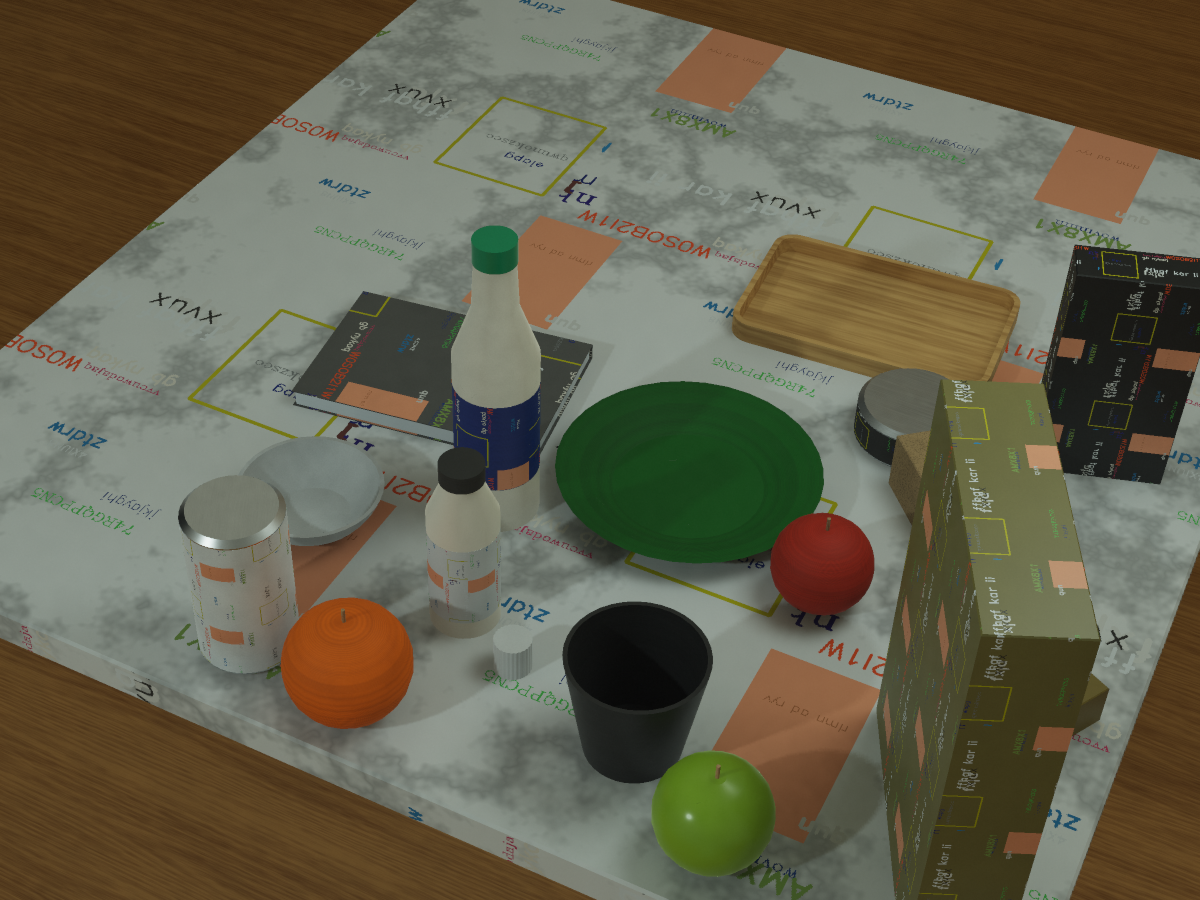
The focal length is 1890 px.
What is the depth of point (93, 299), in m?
1.516
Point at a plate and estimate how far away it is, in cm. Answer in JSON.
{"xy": [688, 471], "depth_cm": 137.9}
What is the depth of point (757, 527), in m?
1.330
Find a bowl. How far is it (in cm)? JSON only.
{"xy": [320, 485], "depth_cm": 135.5}
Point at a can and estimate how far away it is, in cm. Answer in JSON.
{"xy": [239, 572], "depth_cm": 116.0}
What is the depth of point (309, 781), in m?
2.074
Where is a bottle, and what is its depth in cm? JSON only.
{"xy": [463, 547], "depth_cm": 119.9}
